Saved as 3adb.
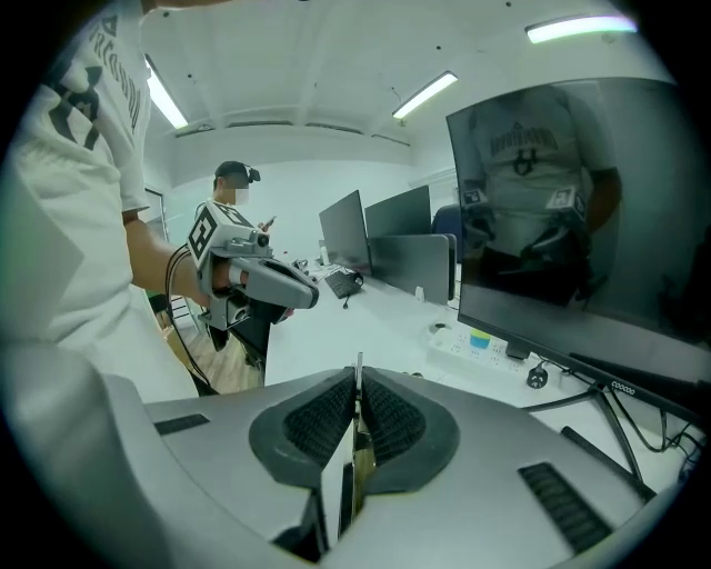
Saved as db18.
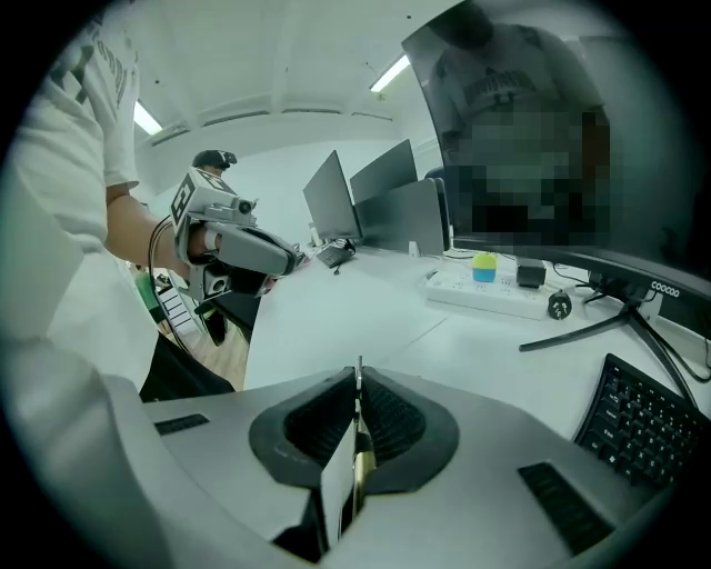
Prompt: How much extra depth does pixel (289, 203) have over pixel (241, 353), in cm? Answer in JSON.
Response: {"result_cm": 109.7}

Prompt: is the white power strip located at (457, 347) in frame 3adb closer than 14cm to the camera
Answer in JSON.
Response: {"result": false}

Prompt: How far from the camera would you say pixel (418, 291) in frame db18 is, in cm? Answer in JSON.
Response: {"result_cm": 37.3}

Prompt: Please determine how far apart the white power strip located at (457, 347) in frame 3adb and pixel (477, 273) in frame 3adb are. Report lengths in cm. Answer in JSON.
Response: {"result_cm": 18.3}

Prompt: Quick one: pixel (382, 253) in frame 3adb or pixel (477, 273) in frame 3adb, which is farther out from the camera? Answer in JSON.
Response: {"result": "pixel (382, 253) in frame 3adb"}

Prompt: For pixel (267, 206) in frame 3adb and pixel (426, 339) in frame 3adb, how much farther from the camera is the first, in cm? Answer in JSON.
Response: {"result_cm": 210.2}

